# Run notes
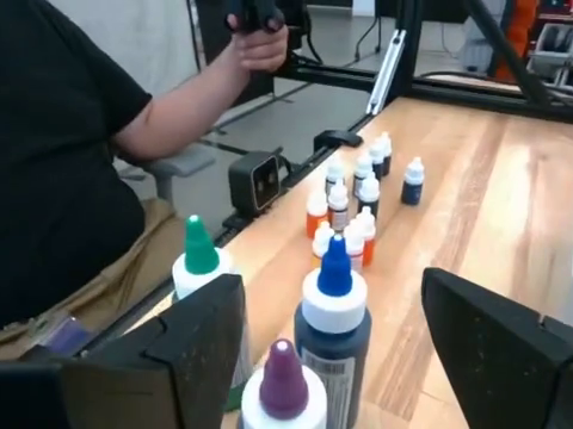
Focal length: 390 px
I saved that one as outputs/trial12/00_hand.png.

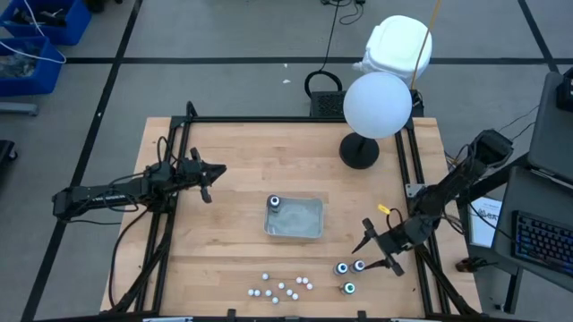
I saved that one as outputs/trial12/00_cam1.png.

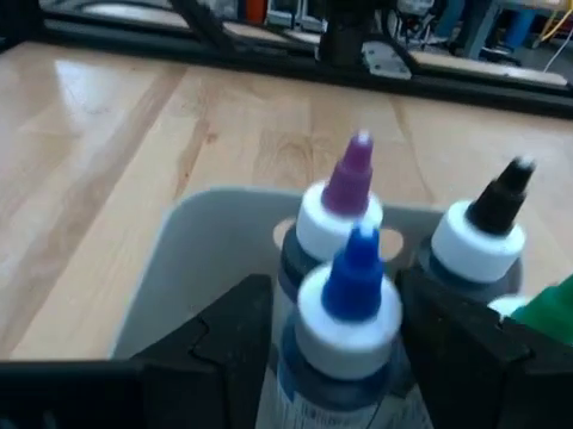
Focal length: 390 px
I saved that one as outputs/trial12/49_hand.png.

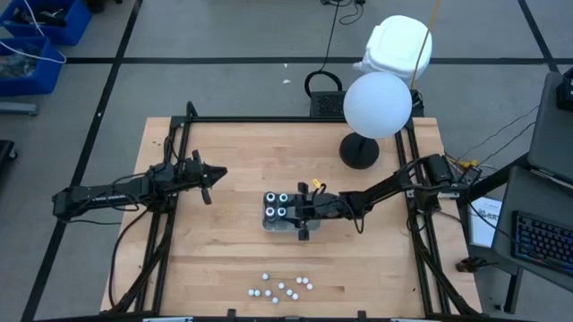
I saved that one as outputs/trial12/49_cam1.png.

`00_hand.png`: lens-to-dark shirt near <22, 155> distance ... 52 centimeters
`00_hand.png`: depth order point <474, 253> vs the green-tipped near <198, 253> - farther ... point <474, 253>
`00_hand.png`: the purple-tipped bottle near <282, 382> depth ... 11 centimeters
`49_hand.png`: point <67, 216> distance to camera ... 25 centimeters
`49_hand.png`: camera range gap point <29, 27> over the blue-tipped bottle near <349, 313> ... 34 centimeters
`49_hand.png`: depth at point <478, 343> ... 6 centimeters
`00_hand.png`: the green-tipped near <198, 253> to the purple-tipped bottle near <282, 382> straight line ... 7 centimeters
